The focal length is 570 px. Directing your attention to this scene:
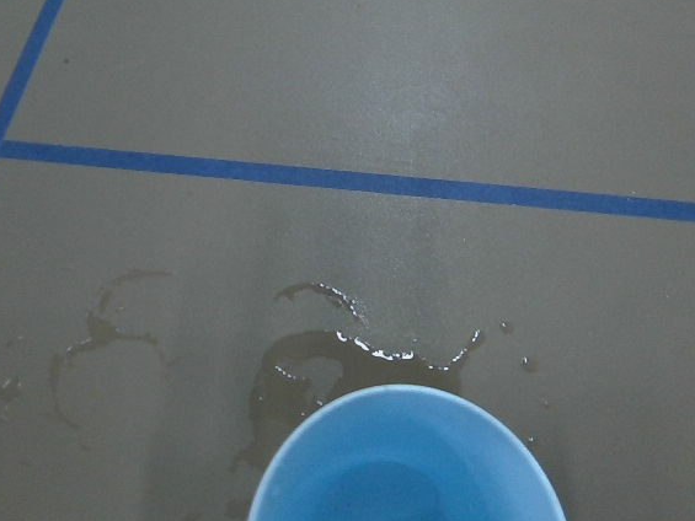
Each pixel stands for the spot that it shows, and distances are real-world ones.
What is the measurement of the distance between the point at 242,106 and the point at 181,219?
6.7 cm

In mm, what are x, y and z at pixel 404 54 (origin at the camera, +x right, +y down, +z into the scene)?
(29, -107, 295)

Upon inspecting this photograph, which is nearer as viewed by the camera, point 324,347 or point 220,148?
point 324,347

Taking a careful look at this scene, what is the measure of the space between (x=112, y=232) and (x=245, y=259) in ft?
0.203

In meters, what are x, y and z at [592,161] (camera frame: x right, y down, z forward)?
(0.116, -0.047, 0.270)

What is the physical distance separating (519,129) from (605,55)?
0.068 m

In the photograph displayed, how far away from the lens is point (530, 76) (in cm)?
29.0

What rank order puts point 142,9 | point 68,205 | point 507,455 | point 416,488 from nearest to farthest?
point 507,455 < point 416,488 < point 68,205 < point 142,9

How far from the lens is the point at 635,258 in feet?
0.820

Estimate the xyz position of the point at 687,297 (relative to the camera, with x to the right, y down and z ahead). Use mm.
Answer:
(145, 16, 243)

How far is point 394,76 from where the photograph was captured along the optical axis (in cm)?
28.9

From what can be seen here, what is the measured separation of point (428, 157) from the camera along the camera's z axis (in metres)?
0.270

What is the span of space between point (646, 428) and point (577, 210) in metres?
0.097

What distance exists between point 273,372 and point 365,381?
0.123 feet

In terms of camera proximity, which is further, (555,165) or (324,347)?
(555,165)

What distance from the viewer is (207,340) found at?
0.234 metres

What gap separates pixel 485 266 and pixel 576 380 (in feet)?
0.194

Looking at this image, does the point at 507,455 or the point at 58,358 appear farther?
the point at 58,358

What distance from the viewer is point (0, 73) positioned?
289 millimetres

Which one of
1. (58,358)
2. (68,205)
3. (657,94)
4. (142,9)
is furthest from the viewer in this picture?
(142,9)

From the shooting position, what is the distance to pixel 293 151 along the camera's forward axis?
271 millimetres

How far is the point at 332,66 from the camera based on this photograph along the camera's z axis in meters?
0.292

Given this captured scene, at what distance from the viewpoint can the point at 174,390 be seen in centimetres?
22.6
